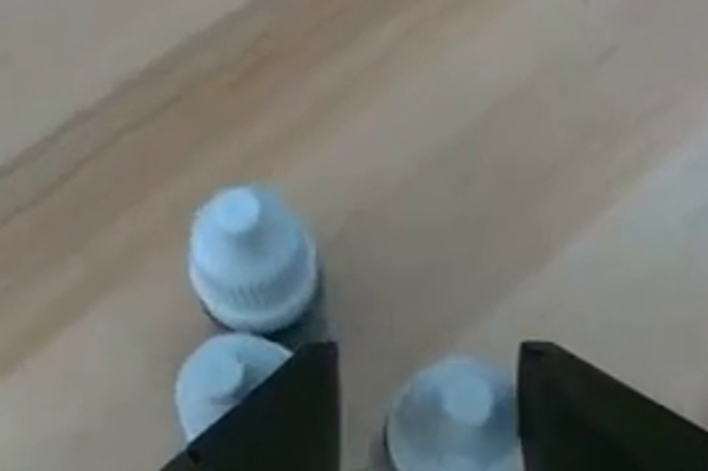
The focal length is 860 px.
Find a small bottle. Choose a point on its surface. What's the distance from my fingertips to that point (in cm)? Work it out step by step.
Where the fingertips would meet: at (444, 391), depth ≈ 10.9 cm
Small bottle: at (253, 269), depth ≈ 10.9 cm
Forward = object depth - fingertip depth = 10.9 - 10.9 = 0.0 cm
Right of the fingertips ≈ -2.4 cm
Down from the fingertips ≈ -1.5 cm
Total distance = √(forward² + right² + down²) = √(0.0² + (-2.4)² + (-1.5)²) = 2.8 cm
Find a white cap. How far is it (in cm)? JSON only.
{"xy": [454, 443], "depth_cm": 12.2}
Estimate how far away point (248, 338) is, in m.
0.12
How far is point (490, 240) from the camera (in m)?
0.15
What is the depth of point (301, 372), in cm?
9.5
